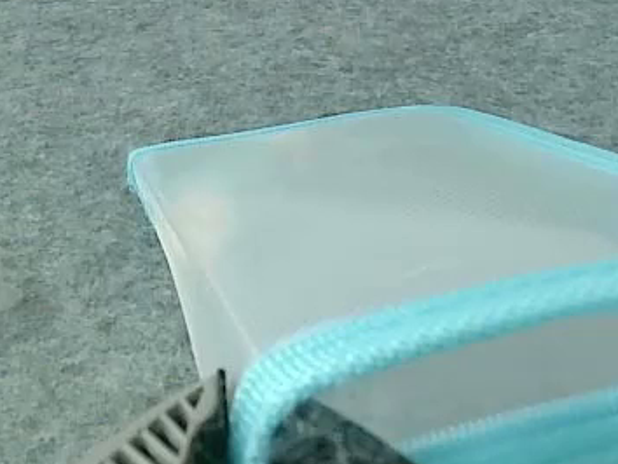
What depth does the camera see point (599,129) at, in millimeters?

About 350 mm.

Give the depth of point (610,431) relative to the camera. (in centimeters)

About 13.0 cm.

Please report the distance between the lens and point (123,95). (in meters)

About 0.393 m.

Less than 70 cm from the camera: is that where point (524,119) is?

Yes.

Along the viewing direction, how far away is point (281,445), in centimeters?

About 10.9 cm.

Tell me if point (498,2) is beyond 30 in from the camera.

No.

